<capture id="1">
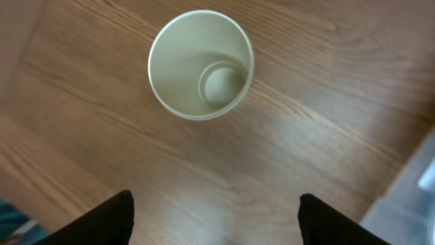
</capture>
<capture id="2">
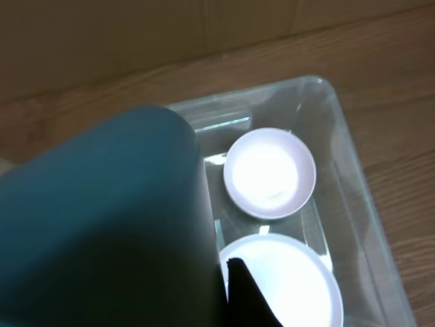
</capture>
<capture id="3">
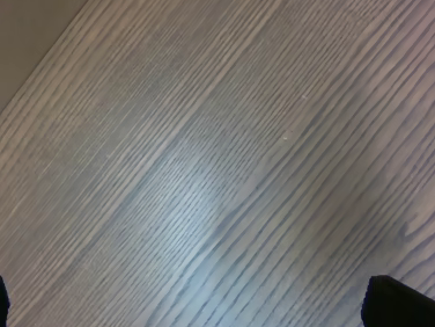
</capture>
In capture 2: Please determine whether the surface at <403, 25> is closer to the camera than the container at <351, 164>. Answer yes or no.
no
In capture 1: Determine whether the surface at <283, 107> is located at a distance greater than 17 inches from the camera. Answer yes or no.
no
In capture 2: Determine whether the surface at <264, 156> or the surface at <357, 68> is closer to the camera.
Pretty sure it's the surface at <264, 156>.
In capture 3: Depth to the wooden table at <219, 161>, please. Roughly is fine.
Roughly 14 inches.
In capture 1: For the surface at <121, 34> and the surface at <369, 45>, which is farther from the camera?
It's the surface at <121, 34>.
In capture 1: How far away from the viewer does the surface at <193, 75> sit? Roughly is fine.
I'd estimate 11 inches.
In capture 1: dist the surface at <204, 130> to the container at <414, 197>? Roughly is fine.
Estimated: 12 inches.
